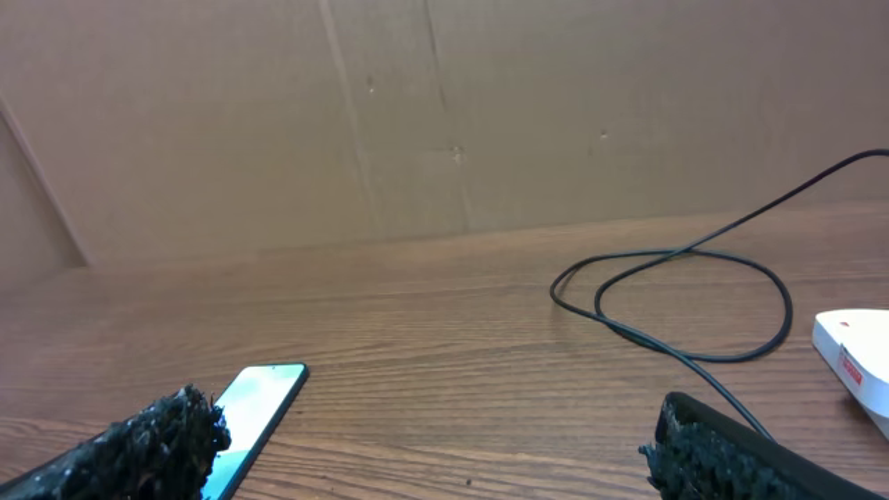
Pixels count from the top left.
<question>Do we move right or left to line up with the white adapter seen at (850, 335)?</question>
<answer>right</answer>
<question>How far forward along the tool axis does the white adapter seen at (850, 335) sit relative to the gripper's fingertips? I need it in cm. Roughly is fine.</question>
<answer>18</answer>
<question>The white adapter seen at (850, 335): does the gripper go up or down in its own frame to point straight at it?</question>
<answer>down</answer>
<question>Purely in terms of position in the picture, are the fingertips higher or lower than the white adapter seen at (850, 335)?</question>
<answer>lower</answer>
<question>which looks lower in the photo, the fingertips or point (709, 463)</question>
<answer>point (709, 463)</answer>
